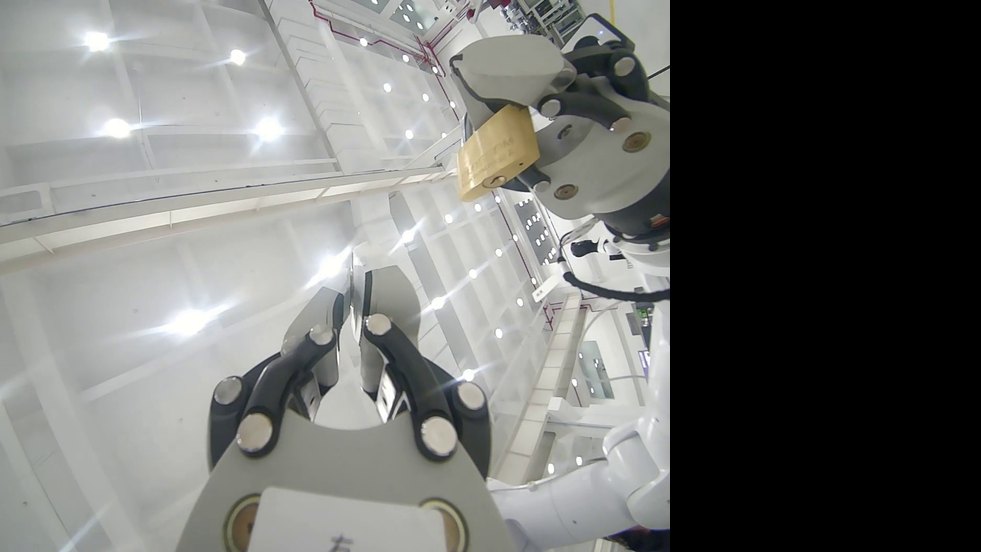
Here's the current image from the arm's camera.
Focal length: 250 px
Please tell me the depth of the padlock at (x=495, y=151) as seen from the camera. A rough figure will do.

124 millimetres

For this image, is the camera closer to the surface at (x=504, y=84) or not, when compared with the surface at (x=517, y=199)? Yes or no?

yes

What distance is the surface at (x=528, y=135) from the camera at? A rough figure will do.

112 millimetres

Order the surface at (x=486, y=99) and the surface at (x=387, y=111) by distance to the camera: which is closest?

the surface at (x=486, y=99)

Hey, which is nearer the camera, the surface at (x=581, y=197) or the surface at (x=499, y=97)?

the surface at (x=499, y=97)

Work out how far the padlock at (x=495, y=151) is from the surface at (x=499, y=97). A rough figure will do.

24 millimetres

